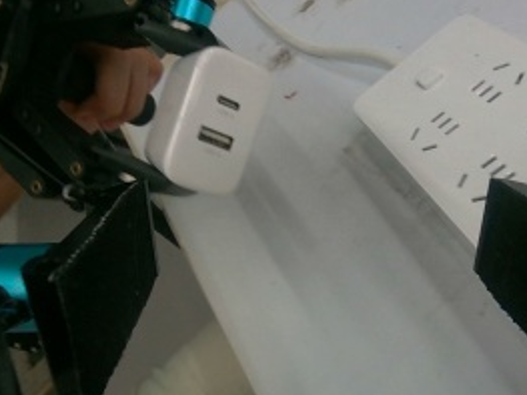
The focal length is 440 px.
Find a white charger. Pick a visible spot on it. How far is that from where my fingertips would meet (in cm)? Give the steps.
Where the fingertips would meet: at (316, 253), depth ≈ 11.2 cm
White charger: at (215, 91), depth ≈ 14.4 cm
Ahead = object depth - fingertip depth = 14.4 - 11.2 = 3.2 cm
Right of the fingertips ≈ -3.1 cm
Down from the fingertips ≈ -5.2 cm
Straight-line distance = sqrt(ahead^2 + right^2 + down^2) = sqrt(3.2^2 + (-3.1)^2 + (-5.2)^2) = 6.8 cm
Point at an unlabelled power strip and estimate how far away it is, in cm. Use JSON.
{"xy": [481, 113], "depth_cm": 21.8}
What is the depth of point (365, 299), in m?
0.241
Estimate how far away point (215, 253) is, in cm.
32.7
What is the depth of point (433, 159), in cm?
22.2
